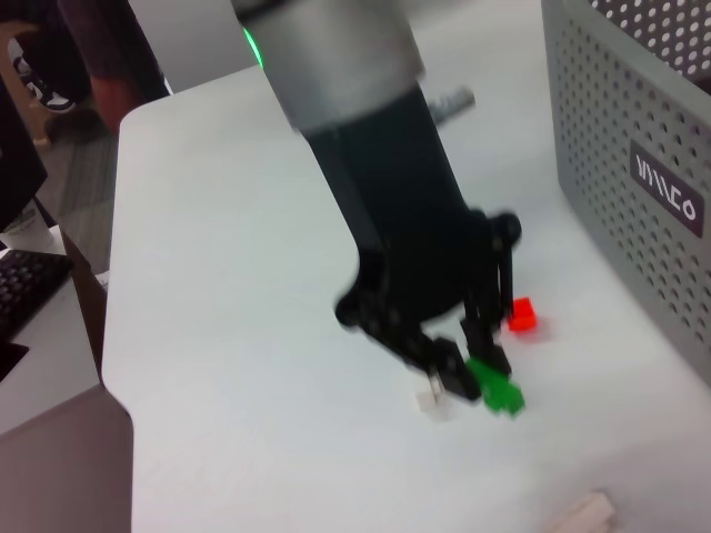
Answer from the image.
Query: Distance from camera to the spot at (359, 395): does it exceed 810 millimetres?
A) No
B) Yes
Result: A) No
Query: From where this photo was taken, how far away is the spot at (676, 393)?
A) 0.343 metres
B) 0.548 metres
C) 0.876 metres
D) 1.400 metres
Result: A) 0.343 metres
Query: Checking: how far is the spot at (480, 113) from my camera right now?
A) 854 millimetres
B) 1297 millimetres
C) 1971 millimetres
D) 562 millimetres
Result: D) 562 millimetres
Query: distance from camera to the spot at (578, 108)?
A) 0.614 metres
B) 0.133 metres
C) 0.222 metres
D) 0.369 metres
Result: D) 0.369 metres
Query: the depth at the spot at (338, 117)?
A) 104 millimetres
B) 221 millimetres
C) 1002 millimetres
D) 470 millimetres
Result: B) 221 millimetres
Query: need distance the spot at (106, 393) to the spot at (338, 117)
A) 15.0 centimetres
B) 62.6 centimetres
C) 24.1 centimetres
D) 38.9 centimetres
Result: B) 62.6 centimetres
